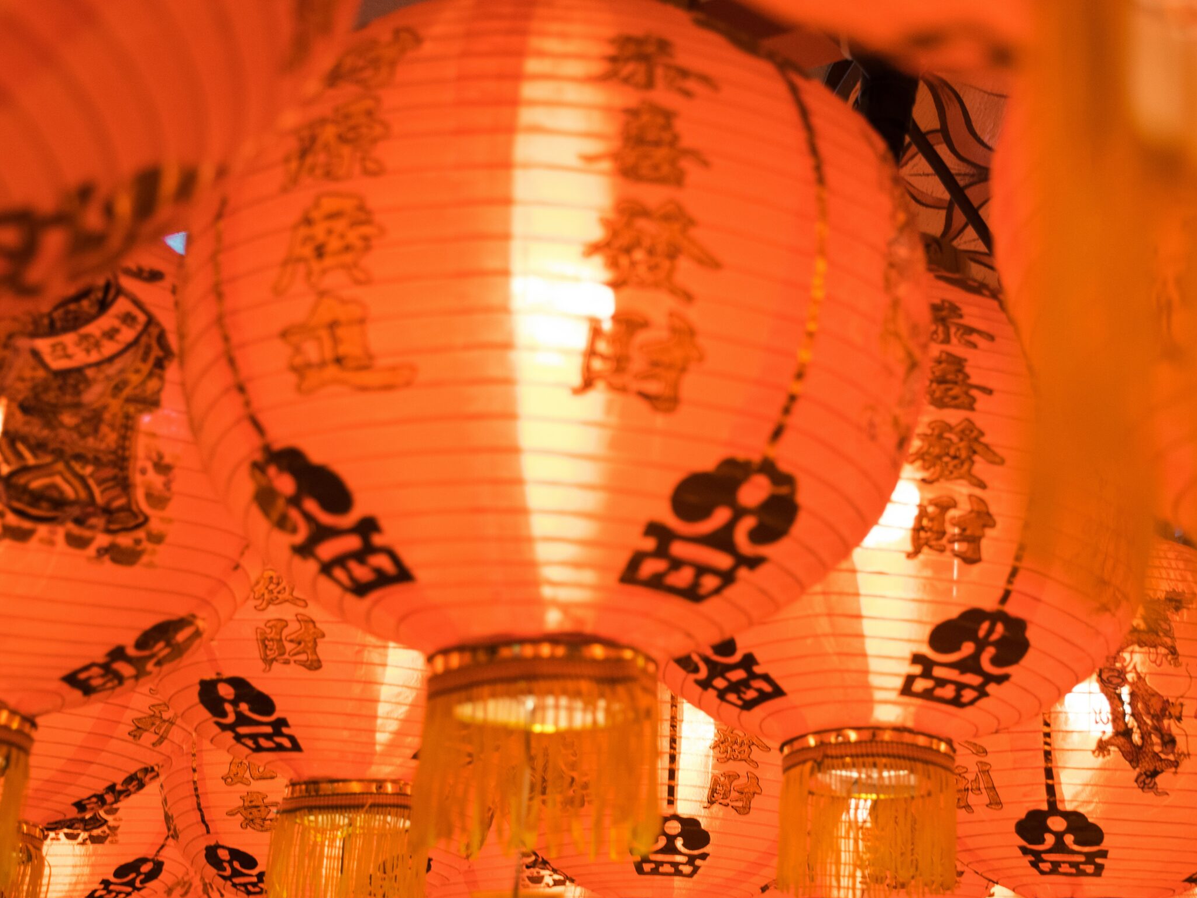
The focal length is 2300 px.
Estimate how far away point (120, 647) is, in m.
1.202
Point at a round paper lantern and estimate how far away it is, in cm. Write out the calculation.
Pixel: (919, 630)
Opposite edges: (811, 890), (1014, 333)
Apparent size = sqrt((1014 - 811)^2 + (890 - 333)^2) = 593 px
Physical size ≈ 33.6 cm
Depth = focal length * physical size / apparent size = 2300 * 33.6 / 593 = 130.3 cm
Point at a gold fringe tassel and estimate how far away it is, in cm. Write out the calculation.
Pixel: (538, 746)
Opposite edges: (418, 767), (655, 729)
Apparent size = sqrt((655 - 418)^2 + (767 - 729)^2) = 240 px
Physical size ≈ 11.7 cm
Depth = focal length * physical size / apparent size = 2300 * 11.7 / 240 = 112.1 cm
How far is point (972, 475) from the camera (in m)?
1.285
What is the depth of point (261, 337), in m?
1.063
